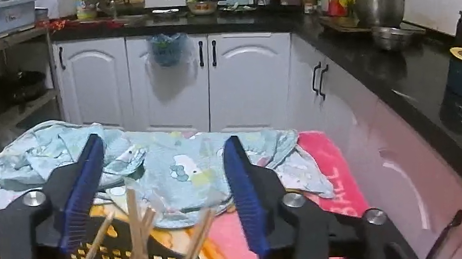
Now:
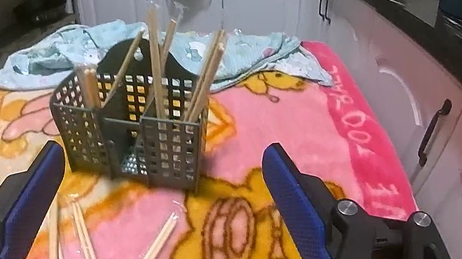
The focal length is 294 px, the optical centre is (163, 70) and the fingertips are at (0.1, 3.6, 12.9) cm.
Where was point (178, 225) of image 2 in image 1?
out of view
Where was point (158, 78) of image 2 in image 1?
[139, 256]
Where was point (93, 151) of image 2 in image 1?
out of view
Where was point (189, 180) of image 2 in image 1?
out of view
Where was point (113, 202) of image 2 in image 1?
out of view
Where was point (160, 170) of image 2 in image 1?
out of view
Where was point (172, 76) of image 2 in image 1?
[154, 253]
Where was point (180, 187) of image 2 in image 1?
out of view
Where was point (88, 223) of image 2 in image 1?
out of view
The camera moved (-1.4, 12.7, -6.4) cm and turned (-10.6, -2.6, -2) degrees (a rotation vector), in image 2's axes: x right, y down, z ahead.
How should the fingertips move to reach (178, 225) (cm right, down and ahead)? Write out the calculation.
Match in image 1: out of view, so can't triangulate
Depth by eye ≈ 28.9 cm
Right of the camera ≈ 1.7 cm
Down from the camera ≈ 16.9 cm
Offset = (right, down, depth) − fingertips = (1.7, 16.9, 28.9) − (0.1, 3.6, 12.9) = (1.6, 13.3, 16.0) cm
Between the fingers? no
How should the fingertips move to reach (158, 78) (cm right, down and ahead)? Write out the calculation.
Match in image 1: (139, 256)
Lens distortion: too large to triangulate
Depth by eye ≈ 33.0 cm
Right of the camera = (x − centre x) × depth ÷ focal length = (158 − 163) × 33.0 ÷ 294 = -0.6 cm
Down from the camera = (y − centre y) × depth ÷ focal length = (78 − 70) × 33.0 ÷ 294 = 0.9 cm
Offset = (right, down, depth) − fingertips = (-0.6, 0.9, 33.0) − (0.1, 3.6, 12.9) = (-0.7, -2.7, 20.1) cm
Between the fingers? no
